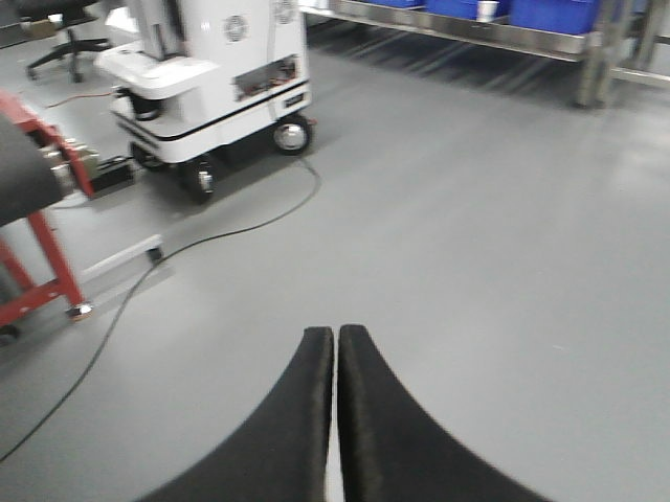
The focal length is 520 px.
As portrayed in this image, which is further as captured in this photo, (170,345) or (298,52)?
(298,52)

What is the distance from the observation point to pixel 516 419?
119.9 cm

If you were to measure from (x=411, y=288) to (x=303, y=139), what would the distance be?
94.5 centimetres

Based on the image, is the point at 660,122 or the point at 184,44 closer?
the point at 184,44

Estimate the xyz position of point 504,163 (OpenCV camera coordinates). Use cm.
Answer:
(61.6, -25.3, 187.5)

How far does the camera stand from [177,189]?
6.994ft

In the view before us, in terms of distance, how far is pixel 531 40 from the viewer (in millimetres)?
2335

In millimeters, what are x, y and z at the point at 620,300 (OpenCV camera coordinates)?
(809, 191, 1471)

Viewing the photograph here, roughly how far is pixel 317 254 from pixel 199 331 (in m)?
0.464

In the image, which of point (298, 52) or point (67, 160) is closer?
point (67, 160)

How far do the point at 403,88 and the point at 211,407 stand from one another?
2105mm

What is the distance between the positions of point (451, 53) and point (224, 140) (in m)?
1.876

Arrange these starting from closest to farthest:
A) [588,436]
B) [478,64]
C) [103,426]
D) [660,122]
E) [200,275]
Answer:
[588,436], [103,426], [200,275], [660,122], [478,64]

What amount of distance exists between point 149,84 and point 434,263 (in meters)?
1.101

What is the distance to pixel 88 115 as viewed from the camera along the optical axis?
2.908 metres

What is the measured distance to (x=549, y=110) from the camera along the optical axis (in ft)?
7.117

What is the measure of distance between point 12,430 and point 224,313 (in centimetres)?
58.8

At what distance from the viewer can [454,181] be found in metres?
2.052

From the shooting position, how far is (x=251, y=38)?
186.3cm

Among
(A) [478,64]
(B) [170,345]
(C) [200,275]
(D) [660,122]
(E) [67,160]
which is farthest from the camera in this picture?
(A) [478,64]

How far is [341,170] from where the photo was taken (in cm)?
217.8

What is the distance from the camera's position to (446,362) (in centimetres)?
119.9

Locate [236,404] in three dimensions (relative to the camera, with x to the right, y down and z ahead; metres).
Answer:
(-0.242, 0.424, 1.285)
